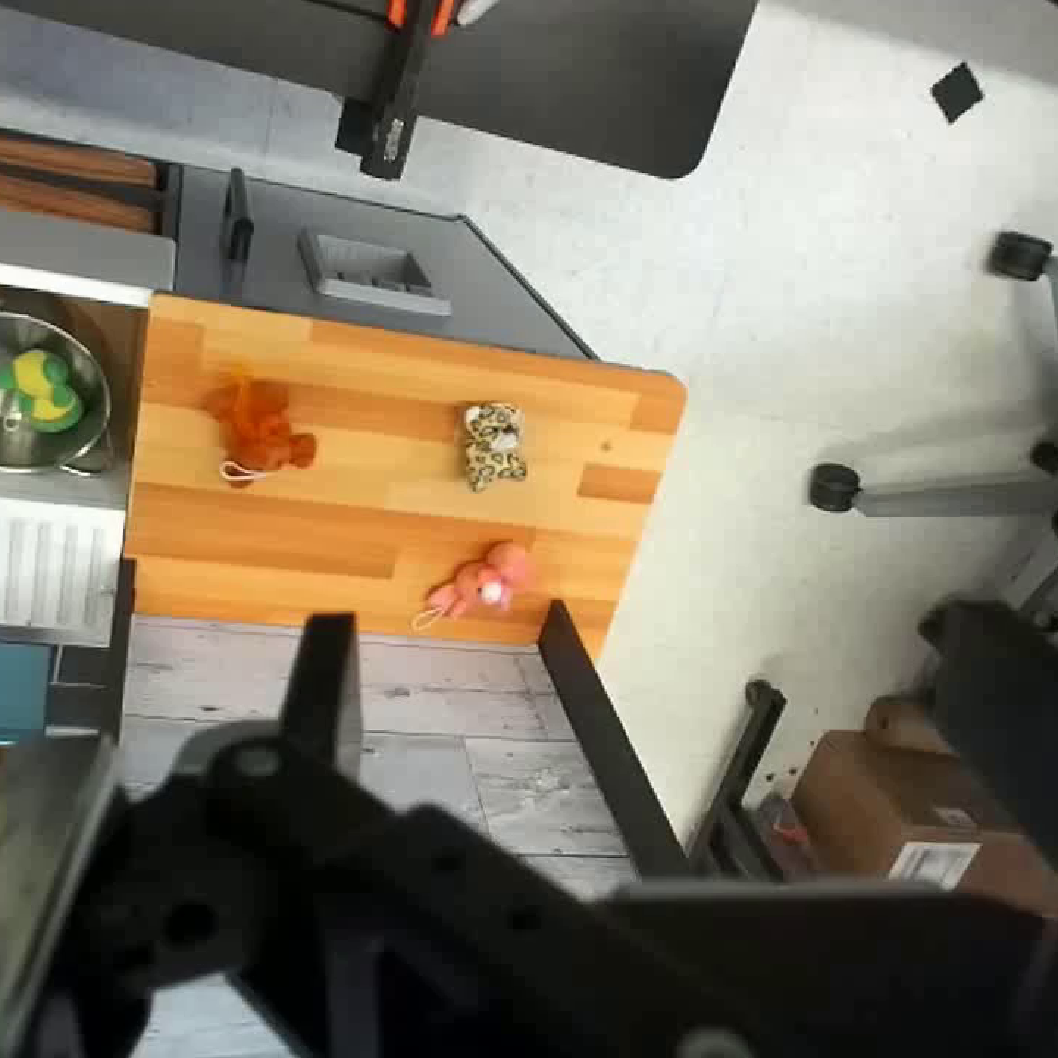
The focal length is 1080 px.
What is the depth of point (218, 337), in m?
0.72
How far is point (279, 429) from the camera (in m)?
0.72
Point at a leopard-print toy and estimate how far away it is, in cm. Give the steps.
Pixel: (494, 420)
Opposite edges: (490, 403), (497, 479)
Size in the image = sqrt((497 - 490)^2 + (479 - 403)^2) = 76 px
Physical size ≈ 5.3 cm
Depth = focal length * physical size / size in the image = 1080 * 5.3 / 76 = 75.3 cm
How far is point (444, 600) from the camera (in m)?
0.79
